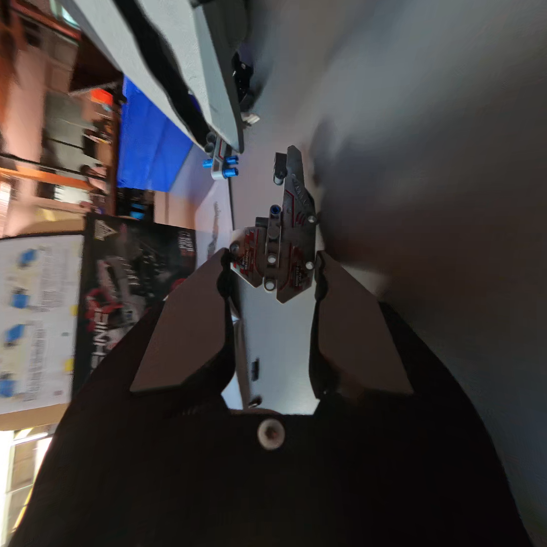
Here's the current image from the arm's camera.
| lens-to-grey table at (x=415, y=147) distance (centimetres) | 11 |
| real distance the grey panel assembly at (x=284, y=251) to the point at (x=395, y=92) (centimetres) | 10 |
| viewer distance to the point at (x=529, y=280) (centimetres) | 8 |
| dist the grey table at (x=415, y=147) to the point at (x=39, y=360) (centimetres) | 54 |
